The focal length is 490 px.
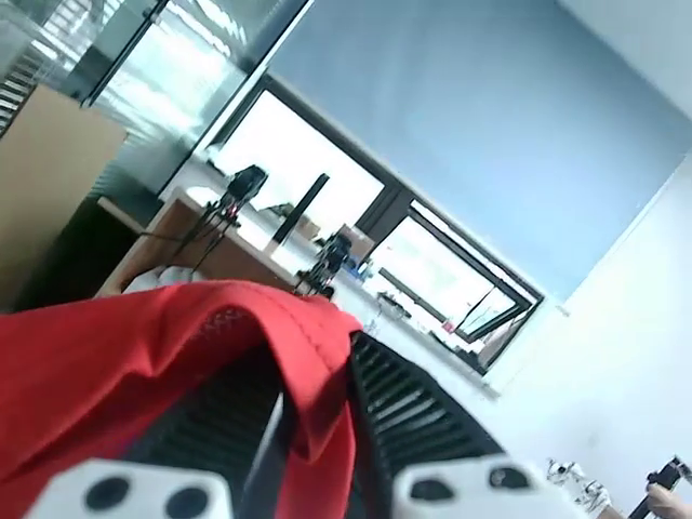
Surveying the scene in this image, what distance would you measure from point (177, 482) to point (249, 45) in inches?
83.61

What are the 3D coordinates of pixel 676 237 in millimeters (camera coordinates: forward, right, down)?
(2445, 1598, -113)

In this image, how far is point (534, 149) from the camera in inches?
91.49

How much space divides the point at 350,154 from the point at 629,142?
133.3cm

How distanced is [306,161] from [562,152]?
1.225 m

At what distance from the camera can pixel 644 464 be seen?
255.5cm

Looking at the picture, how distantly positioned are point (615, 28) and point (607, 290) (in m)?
1.226

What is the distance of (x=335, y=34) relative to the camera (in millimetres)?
2219

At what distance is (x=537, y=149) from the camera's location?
2324 mm

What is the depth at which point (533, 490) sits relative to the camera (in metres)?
0.073

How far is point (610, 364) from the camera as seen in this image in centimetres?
251.2

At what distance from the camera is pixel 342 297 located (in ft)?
8.432

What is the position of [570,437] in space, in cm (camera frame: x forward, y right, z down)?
(254.2, 110.9, 92.1)

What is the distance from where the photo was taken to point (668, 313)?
2489 mm

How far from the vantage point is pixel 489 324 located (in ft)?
8.577

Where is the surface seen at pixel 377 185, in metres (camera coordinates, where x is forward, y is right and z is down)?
(2.382, 0.104, -0.365)

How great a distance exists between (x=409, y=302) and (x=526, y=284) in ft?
1.965

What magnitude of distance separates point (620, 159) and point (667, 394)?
1.240 meters
